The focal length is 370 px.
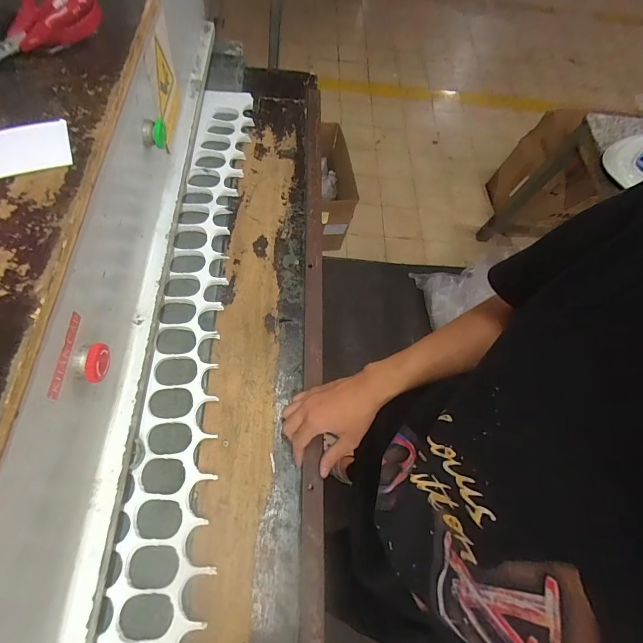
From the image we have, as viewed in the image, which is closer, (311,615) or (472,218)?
(311,615)

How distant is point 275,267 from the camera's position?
2.130ft

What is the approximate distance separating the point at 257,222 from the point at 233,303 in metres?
0.168

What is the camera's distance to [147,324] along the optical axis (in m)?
0.507

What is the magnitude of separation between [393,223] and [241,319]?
152.3 centimetres

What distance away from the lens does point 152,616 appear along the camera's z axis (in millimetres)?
449

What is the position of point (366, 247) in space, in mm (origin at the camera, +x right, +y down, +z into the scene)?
(218, -375, 1856)

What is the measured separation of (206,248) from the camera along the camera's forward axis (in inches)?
24.17

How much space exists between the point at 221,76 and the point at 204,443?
31.29 inches

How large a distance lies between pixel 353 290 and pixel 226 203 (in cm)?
104.6

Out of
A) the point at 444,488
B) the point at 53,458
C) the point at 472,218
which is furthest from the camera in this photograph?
the point at 472,218

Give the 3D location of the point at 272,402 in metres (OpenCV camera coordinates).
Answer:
(-0.077, 0.119, 0.567)

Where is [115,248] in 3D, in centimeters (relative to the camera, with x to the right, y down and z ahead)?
(-34.0, -12.1, 58.1)

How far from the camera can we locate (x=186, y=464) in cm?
50.5

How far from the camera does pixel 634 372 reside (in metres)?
0.390

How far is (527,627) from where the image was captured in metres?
0.273

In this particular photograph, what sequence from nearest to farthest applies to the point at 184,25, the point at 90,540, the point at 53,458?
the point at 90,540 < the point at 53,458 < the point at 184,25

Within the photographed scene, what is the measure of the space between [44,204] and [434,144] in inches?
84.36

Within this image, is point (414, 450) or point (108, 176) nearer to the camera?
point (414, 450)

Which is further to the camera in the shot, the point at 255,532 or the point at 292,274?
the point at 292,274

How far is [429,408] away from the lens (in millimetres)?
460

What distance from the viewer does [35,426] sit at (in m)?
0.444

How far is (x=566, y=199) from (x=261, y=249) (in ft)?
5.361
